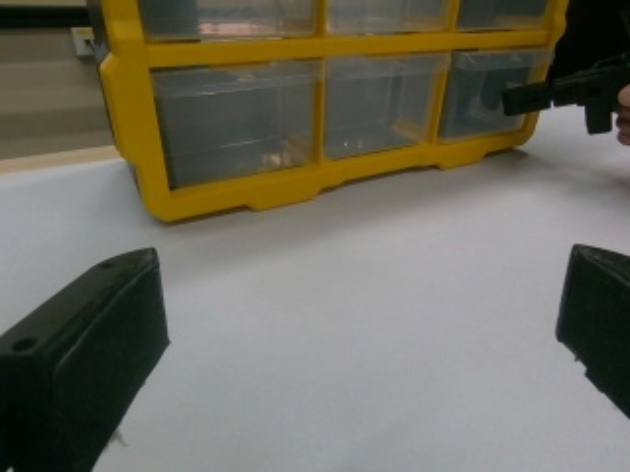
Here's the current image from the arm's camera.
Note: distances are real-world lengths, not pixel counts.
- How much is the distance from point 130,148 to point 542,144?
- 42.8 centimetres.
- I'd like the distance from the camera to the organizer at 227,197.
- 31.0 centimetres.
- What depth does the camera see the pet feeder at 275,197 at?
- No pet feeder visible.
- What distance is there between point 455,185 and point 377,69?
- 12.6 centimetres.
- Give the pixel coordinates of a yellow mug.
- Not in frame.
